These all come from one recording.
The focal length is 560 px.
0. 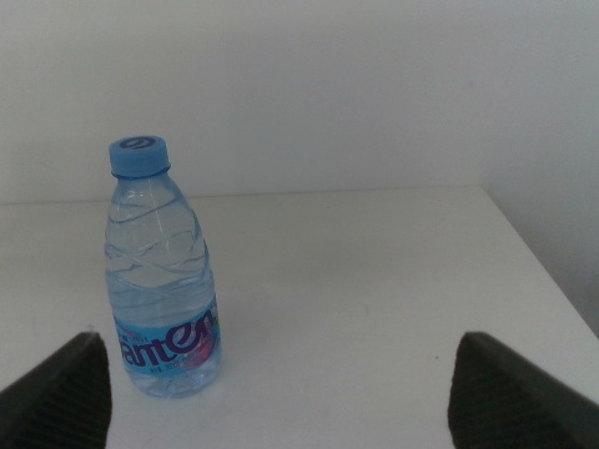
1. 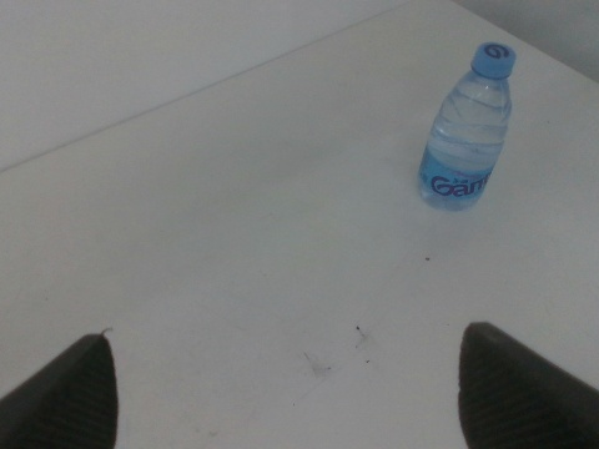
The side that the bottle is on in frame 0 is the left.
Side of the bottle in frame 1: right.
